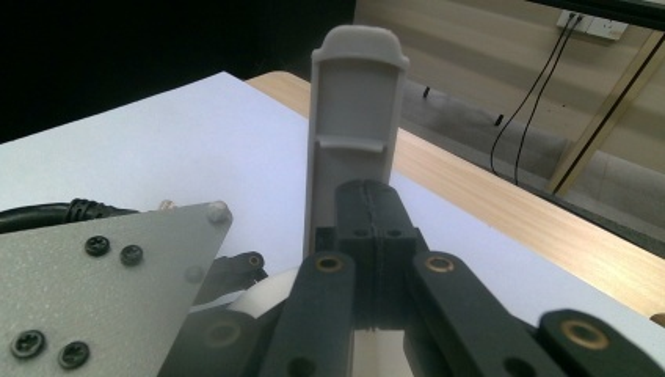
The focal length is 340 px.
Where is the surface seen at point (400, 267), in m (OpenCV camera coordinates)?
(0.016, 0.019, 0.080)

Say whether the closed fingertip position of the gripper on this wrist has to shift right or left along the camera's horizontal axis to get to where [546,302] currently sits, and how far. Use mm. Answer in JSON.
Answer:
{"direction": "right", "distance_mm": 145}

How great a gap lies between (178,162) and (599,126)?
135.4 centimetres

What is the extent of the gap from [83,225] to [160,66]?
2.634 ft

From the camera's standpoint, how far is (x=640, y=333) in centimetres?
23.1

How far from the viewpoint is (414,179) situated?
14.49 inches

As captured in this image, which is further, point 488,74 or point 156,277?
point 488,74

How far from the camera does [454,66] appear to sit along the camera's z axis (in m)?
1.331

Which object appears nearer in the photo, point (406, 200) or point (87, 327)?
point (87, 327)

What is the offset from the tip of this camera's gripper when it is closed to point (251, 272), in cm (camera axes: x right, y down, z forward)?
(-4.4, 3.1, 3.8)

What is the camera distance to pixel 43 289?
64 millimetres

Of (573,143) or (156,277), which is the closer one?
(156,277)

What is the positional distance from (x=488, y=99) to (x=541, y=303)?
1.246m

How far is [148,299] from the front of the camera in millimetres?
71

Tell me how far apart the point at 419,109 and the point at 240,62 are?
1.154 meters

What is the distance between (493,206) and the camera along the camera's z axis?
1.136ft

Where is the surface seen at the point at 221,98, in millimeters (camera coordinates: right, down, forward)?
(-137, -112, 424)

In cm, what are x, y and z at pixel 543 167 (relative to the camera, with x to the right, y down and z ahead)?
(93.3, -9.1, 149.5)

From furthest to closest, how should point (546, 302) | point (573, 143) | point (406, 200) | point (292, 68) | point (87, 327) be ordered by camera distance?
point (573, 143) > point (292, 68) > point (406, 200) > point (546, 302) > point (87, 327)

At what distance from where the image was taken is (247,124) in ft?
1.255

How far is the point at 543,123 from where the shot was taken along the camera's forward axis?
1257 mm

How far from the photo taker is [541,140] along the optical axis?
1643 millimetres

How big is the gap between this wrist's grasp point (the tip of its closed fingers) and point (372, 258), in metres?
0.033

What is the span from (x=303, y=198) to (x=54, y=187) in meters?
0.218

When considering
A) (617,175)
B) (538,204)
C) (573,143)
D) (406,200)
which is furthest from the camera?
(617,175)

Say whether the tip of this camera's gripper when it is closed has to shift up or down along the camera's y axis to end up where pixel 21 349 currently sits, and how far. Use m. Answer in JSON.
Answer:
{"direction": "down", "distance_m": 0.020}

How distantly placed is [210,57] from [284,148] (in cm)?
61.1
